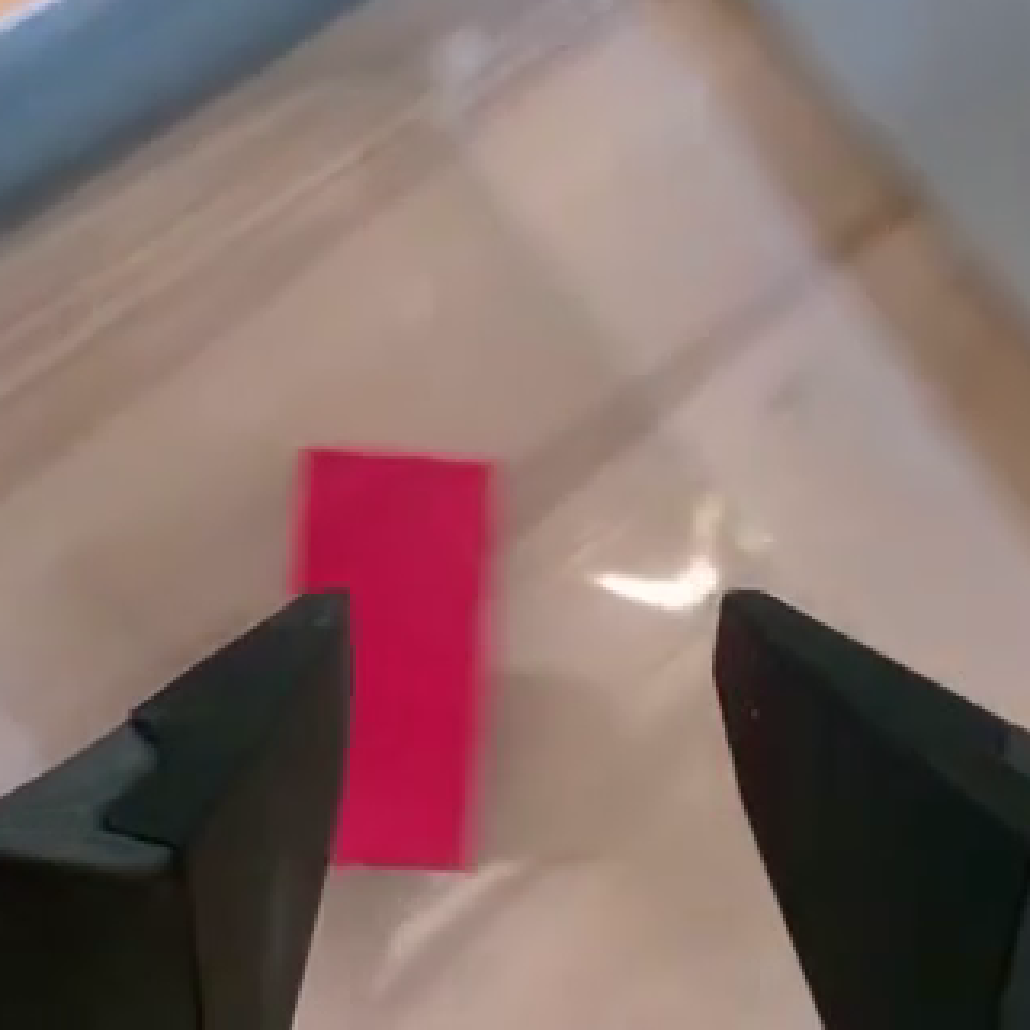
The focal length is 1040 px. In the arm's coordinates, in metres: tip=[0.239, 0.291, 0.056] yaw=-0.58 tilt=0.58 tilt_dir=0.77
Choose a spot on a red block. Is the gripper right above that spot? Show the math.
Red block: at (396, 691)
Going straight down, the gripper lands at: (481, 656)
Gap right in the picture ≈ -0.013 m
Gap up in the picture ≈ -0.006 m
Picture right, in the arm's axes = (cos(yaw), sin(yaw)) = (cos(-0.58), sin(-0.58)) = (0.836, -0.548)
Picture up, in the arm's axes = (-sin(yaw), cos(yaw)) = (0.548, 0.836)
Move = gap right × picture right + gap up × picture up = -0.013 × (0.836, -0.548) + (-0.006) × (0.548, 0.836) = (-0.014, 0.002) m
New position = tip + move = (0.239, 0.291) + (-0.014, 0.002) = (0.225, 0.293) m
Length of the move = √((-0.014)² + 0.002²) = 0.014 m
Lined up (within 0.02 m)? 0.014 < 0.02, so yes
